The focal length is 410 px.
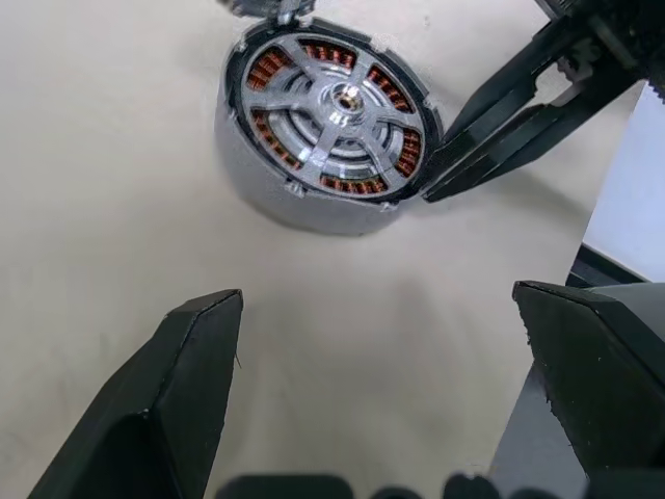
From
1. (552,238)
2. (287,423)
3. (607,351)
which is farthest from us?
(552,238)

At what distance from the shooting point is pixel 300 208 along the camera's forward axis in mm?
138

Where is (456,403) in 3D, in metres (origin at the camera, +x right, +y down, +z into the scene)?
(0.041, 0.050, 0.134)

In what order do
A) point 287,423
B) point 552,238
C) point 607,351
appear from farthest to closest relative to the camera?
1. point 552,238
2. point 287,423
3. point 607,351

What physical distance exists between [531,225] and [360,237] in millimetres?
86

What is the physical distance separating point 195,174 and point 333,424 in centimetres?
9.4

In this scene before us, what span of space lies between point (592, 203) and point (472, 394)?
129 mm

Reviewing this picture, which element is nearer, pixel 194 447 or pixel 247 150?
pixel 194 447

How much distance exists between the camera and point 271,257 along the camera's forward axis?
0.457 feet

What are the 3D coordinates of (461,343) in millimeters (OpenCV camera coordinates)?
(46, 32, 145)

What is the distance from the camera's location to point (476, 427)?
0.438 feet

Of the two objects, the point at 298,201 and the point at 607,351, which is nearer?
the point at 607,351

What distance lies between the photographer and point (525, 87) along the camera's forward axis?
0.142m

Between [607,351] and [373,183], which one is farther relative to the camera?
[373,183]

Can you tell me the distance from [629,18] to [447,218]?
8.7 centimetres

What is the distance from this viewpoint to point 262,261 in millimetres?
137

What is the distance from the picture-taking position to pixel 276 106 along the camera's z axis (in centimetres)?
13.9

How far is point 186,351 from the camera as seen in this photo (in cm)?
7.0

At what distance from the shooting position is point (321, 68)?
0.503 ft

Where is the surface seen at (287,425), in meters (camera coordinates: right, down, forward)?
(-0.013, 0.048, 0.114)

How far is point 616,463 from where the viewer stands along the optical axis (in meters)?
0.067

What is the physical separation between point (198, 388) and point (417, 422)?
7.8 cm

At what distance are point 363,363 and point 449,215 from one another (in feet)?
0.257
